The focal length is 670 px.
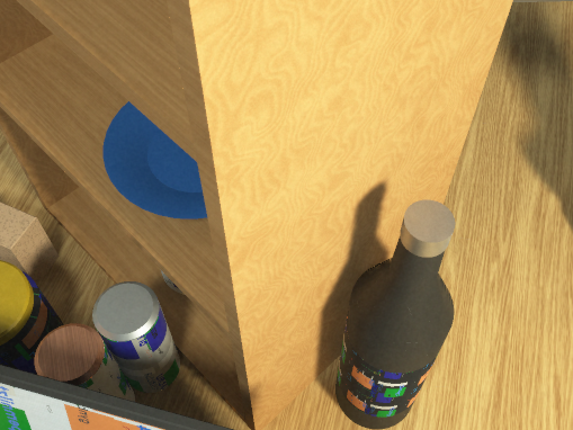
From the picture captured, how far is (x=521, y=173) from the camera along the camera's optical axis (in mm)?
784

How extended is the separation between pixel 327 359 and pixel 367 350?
0.16 metres

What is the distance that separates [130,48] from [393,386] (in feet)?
1.10

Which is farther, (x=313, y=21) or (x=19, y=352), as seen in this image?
(x=19, y=352)

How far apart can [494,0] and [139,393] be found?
0.47m

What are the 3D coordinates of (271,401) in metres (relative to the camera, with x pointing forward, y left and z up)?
(0.584, 0.013, -0.162)

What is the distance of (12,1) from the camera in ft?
1.83

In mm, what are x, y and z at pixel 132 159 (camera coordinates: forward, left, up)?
(517, 117, 42)

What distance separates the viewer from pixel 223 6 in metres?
0.22

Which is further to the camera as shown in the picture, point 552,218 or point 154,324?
point 552,218

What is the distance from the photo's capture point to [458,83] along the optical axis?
0.42m

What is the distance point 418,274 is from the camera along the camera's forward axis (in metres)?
0.42

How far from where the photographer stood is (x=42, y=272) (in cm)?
70.7

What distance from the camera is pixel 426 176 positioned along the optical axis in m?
0.50

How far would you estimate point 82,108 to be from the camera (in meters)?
0.56

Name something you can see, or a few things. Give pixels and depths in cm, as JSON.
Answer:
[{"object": "box", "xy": [0, 233], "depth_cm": 65.1}, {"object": "can", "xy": [137, 336], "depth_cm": 53.6}, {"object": "bottle", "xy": [396, 322], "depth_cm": 45.2}]

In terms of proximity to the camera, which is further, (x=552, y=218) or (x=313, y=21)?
(x=552, y=218)

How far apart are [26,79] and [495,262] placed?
495 mm
